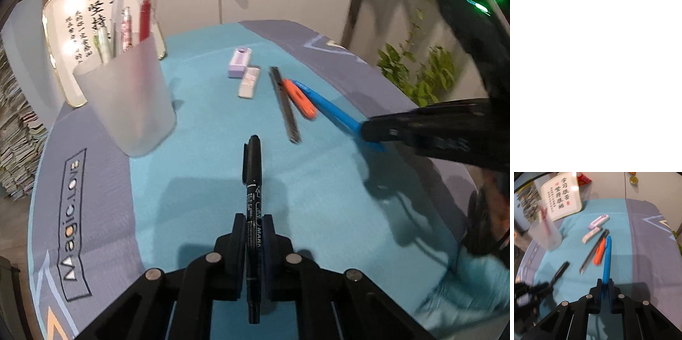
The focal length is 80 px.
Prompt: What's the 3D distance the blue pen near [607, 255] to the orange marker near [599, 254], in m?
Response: 0.017 metres

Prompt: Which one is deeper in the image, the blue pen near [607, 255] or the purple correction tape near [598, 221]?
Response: The purple correction tape

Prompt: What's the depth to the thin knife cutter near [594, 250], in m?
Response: 0.175 metres

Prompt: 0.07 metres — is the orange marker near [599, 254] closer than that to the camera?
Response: No

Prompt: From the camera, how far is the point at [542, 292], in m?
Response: 0.120 metres

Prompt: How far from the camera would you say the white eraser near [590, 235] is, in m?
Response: 0.196 metres

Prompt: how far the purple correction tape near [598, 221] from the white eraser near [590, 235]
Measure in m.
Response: 0.055 metres

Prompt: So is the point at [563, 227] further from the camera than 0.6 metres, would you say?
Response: No

